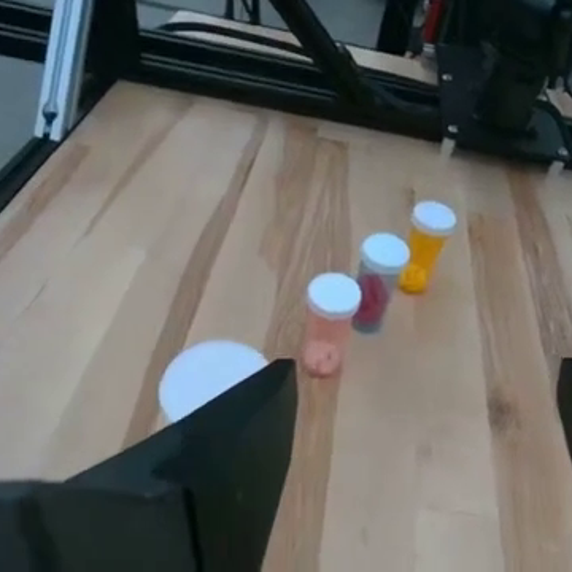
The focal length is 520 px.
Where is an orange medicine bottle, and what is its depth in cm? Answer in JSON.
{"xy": [434, 221], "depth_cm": 31.0}
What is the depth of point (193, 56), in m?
0.493
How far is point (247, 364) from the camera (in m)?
0.212
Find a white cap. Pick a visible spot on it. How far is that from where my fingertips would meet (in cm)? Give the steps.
Where the fingertips would meet: pixel (411, 377), depth ≈ 10.9 cm
White cap: pixel (332, 293), depth ≈ 25.3 cm
Ahead = object depth − fingertip depth = 25.3 − 10.9 = 14.4 cm
Right of the fingertips ≈ -2.4 cm
Down from the fingertips ≈ -1.7 cm
Straight-line distance = √(ahead² + right² + down²) = √(14.4² + (-2.4)² + (-1.7)²) = 14.7 cm
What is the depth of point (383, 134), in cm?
48.8
